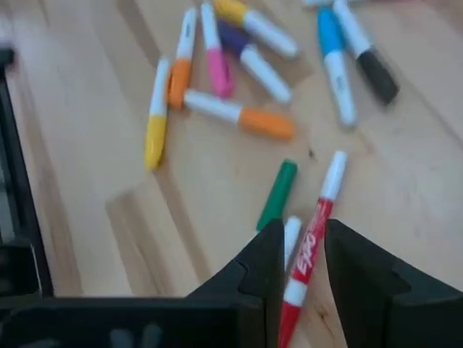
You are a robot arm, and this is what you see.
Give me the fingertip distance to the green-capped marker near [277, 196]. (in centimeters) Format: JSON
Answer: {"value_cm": 7.7}
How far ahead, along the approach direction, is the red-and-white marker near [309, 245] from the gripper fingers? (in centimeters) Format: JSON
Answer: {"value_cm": 5.3}
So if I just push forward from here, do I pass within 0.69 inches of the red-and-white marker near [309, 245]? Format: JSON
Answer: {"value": false}
